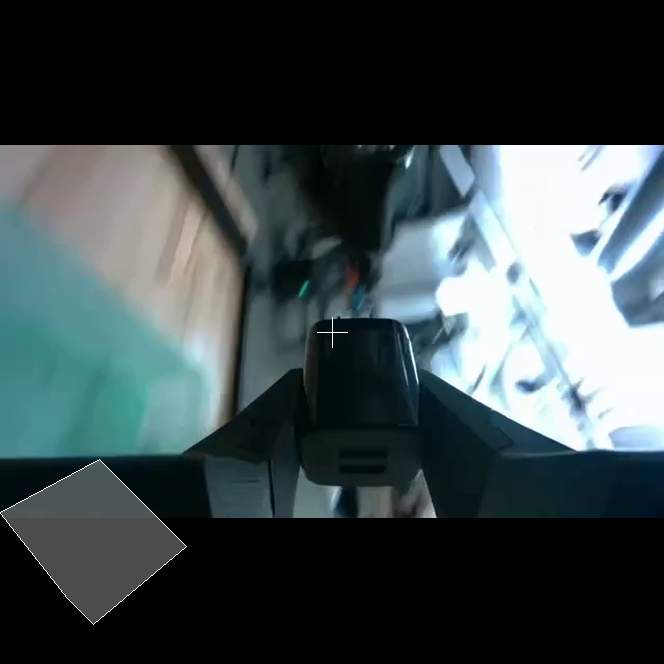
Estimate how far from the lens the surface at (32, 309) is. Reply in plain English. It's 24.8 centimetres away.
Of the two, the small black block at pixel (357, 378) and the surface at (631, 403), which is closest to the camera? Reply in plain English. It's the small black block at pixel (357, 378).
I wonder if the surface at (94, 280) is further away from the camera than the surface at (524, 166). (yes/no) no
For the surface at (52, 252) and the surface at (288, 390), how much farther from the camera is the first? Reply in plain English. Around 18.5 centimetres deeper.
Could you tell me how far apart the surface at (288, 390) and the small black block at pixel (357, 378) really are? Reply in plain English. Around 1.8 centimetres.
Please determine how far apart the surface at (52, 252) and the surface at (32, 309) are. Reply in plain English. Close to 5.4 centimetres.
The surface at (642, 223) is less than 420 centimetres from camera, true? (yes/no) yes
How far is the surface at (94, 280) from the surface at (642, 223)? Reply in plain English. Close to 298.8 centimetres.
